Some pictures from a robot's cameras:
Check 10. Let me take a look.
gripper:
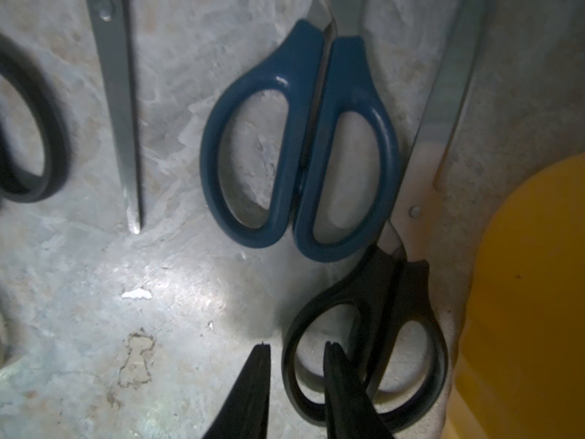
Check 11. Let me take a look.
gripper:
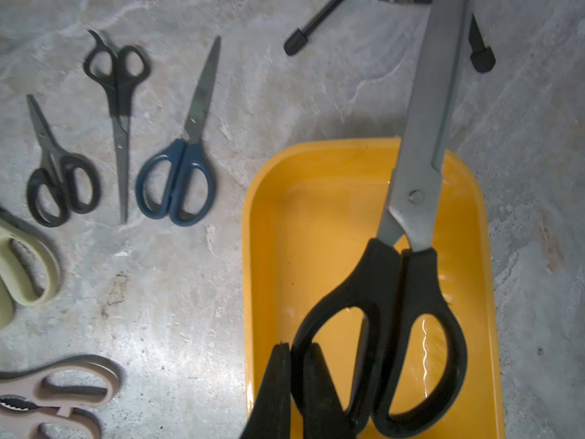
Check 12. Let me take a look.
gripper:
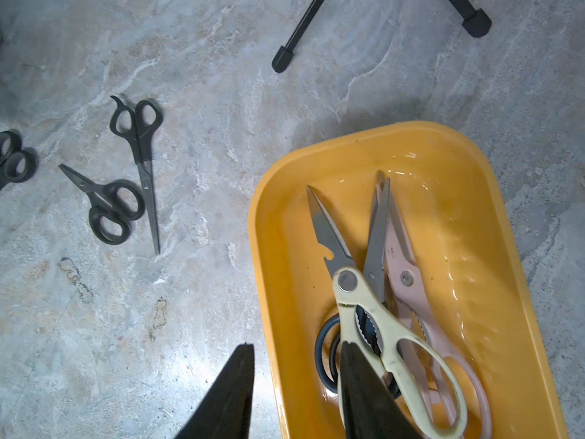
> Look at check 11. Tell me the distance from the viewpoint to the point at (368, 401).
~9.2cm
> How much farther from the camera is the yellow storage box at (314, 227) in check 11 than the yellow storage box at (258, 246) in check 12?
5.1cm
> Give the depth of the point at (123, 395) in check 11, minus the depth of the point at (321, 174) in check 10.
13.4cm
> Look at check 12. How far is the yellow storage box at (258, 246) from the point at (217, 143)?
~13.3cm
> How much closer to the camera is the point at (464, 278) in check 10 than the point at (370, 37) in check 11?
13.7cm
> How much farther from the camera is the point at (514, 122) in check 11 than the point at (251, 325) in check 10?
13.9cm
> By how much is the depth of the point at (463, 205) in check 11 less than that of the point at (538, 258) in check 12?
3.4cm
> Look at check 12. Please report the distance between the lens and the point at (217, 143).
~25.4cm
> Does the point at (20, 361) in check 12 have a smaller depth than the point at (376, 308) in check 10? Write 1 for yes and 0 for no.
0
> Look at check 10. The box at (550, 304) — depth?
~6.4cm
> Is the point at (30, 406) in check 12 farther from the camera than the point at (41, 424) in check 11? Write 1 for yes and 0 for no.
1
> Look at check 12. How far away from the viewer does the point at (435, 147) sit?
~17.2cm
